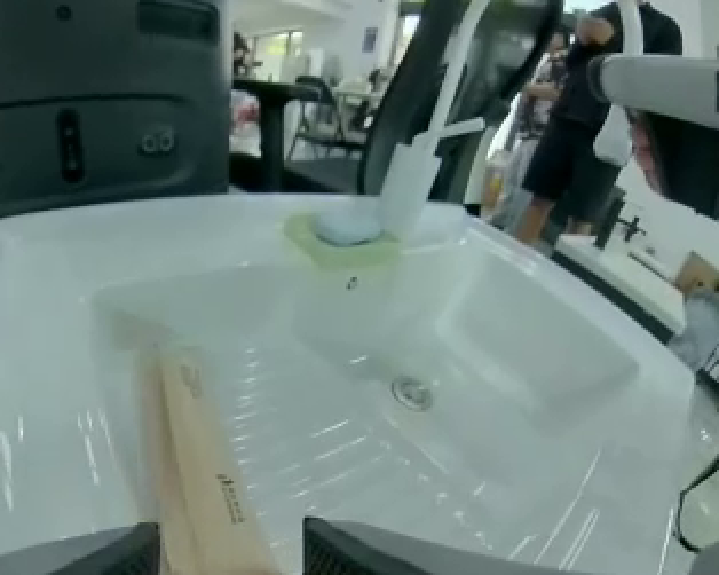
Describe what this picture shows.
A glossy washbasin with a ridged washboard surface holds a long wooden-looking board, with a soap-like object on a mat at its rim, and chairs and people stand in the room behind.
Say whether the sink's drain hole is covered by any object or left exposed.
The drain hole is left exposed.
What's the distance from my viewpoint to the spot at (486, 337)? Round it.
Approximately 59 centimeters.
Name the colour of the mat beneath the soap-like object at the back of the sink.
It is light yellow-green.
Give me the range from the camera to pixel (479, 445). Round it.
Approximately 44 centimeters.
